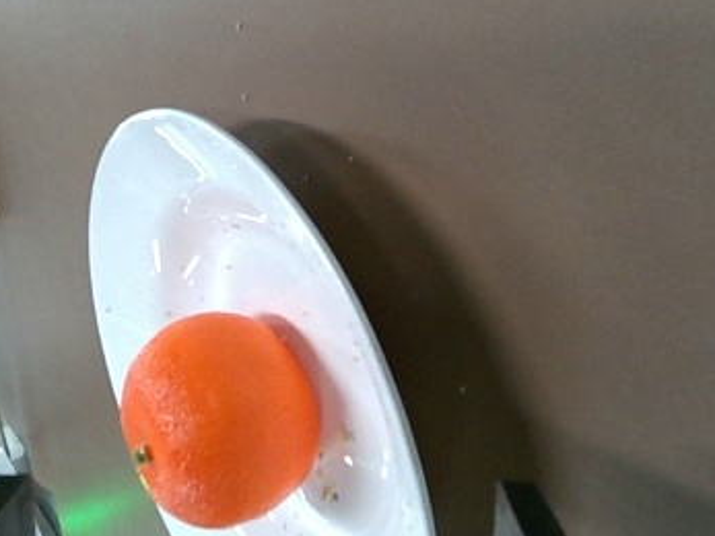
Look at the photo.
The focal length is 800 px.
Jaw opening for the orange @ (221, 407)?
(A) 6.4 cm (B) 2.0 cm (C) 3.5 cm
(A) 6.4 cm
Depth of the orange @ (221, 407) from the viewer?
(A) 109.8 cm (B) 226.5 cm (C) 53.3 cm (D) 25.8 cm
(D) 25.8 cm
